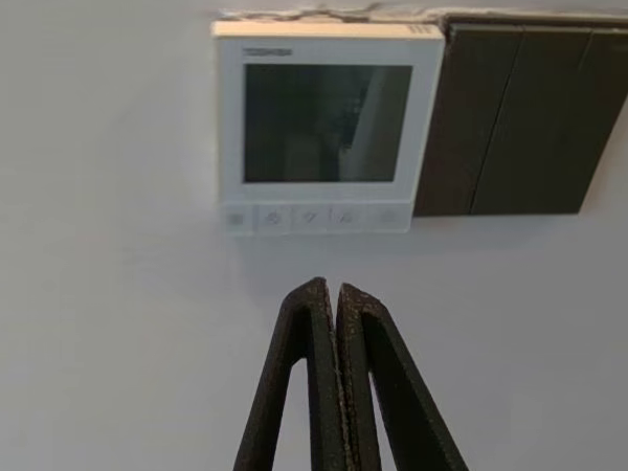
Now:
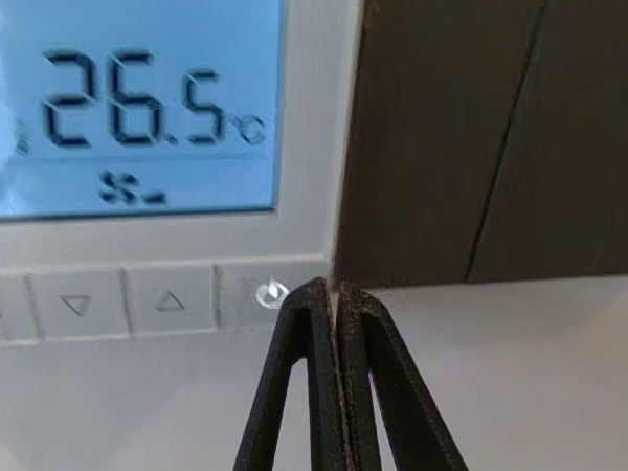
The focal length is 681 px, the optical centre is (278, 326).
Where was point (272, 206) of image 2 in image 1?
[392, 179]
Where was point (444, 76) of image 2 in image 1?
[459, 131]
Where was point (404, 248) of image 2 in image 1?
[442, 198]
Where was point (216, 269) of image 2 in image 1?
[367, 205]
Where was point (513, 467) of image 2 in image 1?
[494, 318]
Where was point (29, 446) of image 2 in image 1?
[261, 290]
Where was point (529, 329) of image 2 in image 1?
[499, 240]
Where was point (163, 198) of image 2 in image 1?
[351, 175]
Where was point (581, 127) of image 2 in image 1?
[515, 150]
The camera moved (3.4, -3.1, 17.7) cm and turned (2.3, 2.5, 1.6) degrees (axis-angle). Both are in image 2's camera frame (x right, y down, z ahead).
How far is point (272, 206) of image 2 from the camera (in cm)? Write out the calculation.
In image 1: (392, 179)
Lens distortion: small
Corrected for the turn = (392, 179) rotated by (-2.3, -2.5, -1.6) degrees = (357, 206)
Shift in x = 357 - 272 = 85 px
Pixels from centre = 357 - 278 = 79 px
Depth = (focal length * move right - pixels from centre * move ahead) / shift = (681 * 3.4 - 79 * 17.7) / 85 = (2315.4 - 1398.3) / 85 = 917.1 / 85 = 10.8 cm
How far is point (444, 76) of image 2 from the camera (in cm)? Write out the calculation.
In image 1: (459, 131)
Lens distortion: small
Corrected for the turn = (459, 131) rotated by (-2.3, -2.5, -1.6) degrees = (421, 158)
Shift in y = 158 - 76 = 82 px
Pixels from centre = 158 - 326 = -168 px
Depth = (focal length * move down - pixels from centre * move ahead) / shift = (681 * (-3.1) - (-168) * 17.7) / 82 = (-2111.1 - (-2973.6)) / 82 = 862.5 / 82 = 10.5 cm
